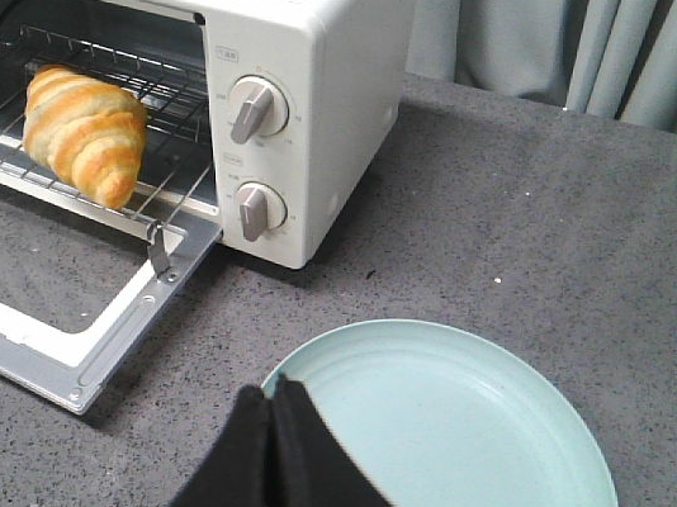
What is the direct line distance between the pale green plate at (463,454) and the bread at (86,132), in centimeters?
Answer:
Close to 30.0 centimeters.
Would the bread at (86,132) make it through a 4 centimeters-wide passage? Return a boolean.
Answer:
False
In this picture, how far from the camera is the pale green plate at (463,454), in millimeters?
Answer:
359 millimeters or so.
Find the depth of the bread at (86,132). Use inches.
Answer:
That's 15.5 inches.
